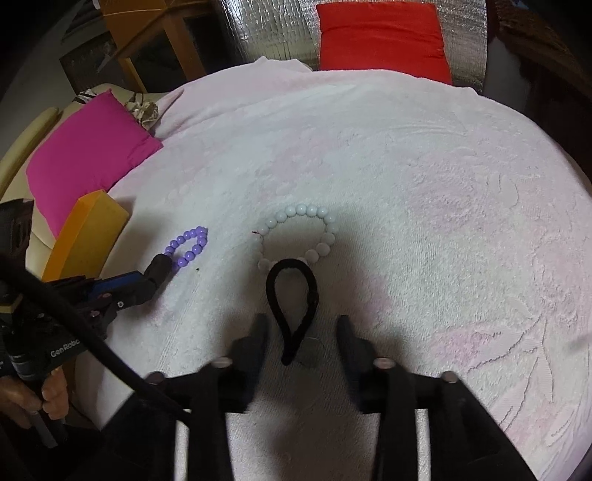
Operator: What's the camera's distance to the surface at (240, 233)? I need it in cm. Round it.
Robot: I'd estimate 19 cm.
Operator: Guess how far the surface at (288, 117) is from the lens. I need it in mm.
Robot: It's 300 mm away.
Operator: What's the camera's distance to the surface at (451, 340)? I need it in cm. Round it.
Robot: 11 cm or so.
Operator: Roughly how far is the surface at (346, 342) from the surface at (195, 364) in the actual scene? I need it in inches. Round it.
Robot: About 4 in.
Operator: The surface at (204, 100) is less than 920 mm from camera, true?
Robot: Yes.
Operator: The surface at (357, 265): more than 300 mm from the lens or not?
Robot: No.
